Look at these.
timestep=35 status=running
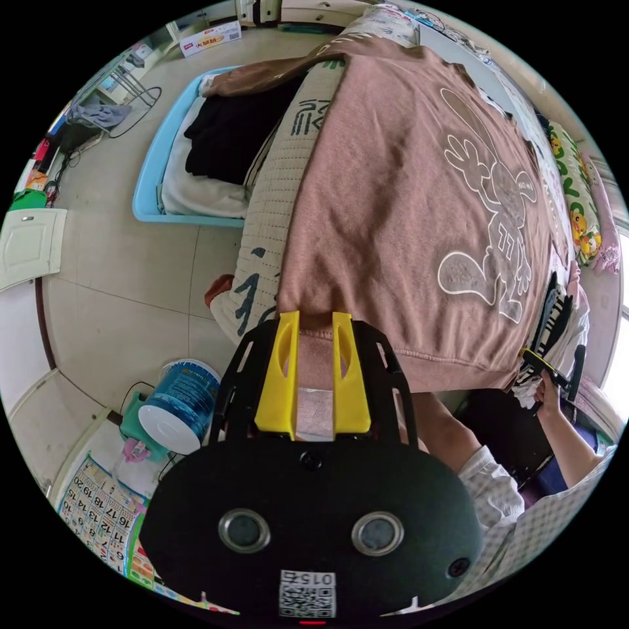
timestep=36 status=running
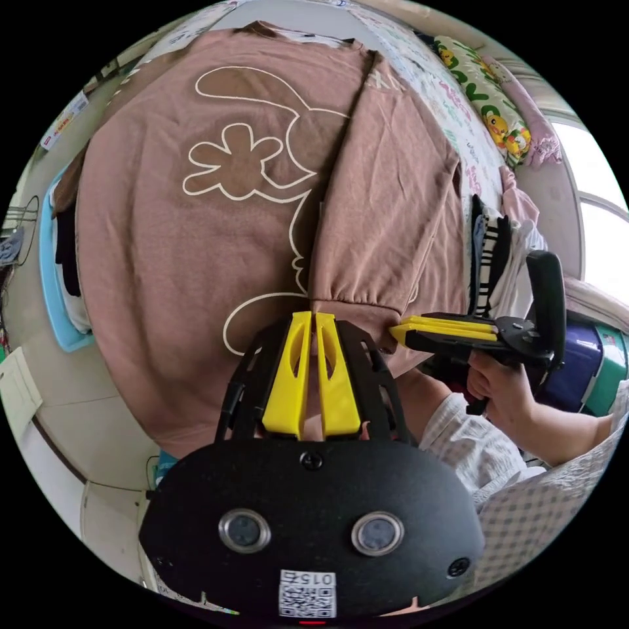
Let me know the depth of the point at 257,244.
about 12.1 cm
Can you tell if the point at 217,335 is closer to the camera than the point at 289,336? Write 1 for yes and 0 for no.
0
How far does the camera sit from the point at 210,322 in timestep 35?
about 49.7 cm
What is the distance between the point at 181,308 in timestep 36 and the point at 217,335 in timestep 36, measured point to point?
about 3.4 cm
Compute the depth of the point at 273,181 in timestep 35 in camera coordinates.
about 12.6 cm
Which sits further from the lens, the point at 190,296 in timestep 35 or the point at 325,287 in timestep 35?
the point at 190,296 in timestep 35
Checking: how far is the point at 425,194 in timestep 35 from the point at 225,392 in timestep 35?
about 19.6 cm
